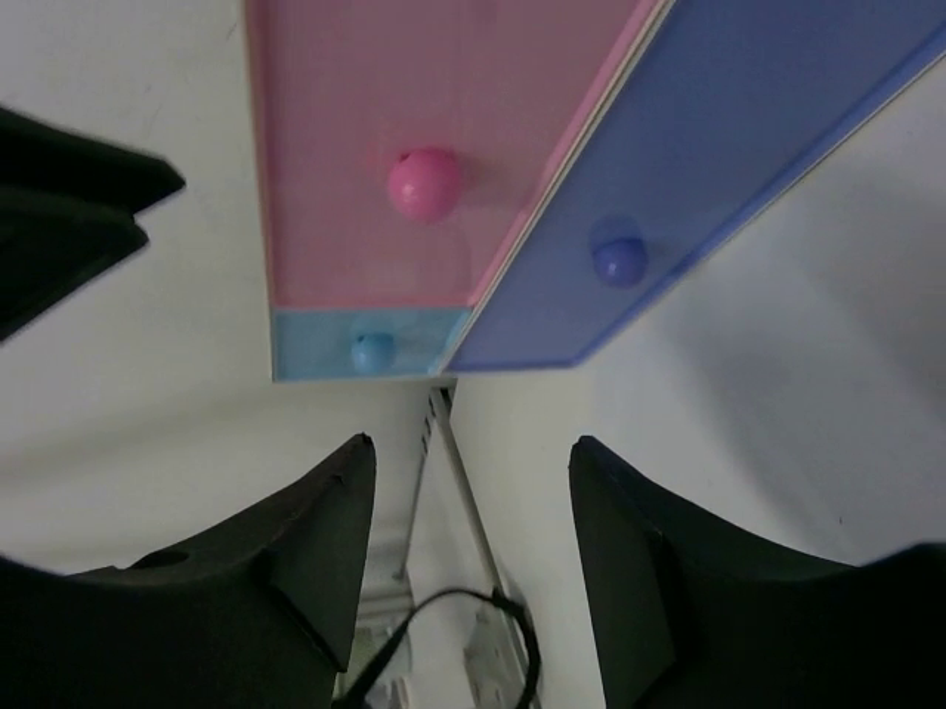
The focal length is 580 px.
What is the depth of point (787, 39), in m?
0.133
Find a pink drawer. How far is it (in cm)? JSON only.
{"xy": [362, 81], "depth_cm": 11.9}
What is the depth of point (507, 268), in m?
0.201
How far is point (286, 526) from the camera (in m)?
0.087
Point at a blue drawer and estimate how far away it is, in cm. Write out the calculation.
Position in the image: (317, 343)
Opposite edges: (274, 345), (451, 343)
Size in the image = sqrt((451 - 274)**2 + (345 - 343)**2) = 177 px
Actual size ~ 7.4 cm
Depth = focal length * actual size / size in the image = 580 * 7.4 / 177 = 24.2 cm
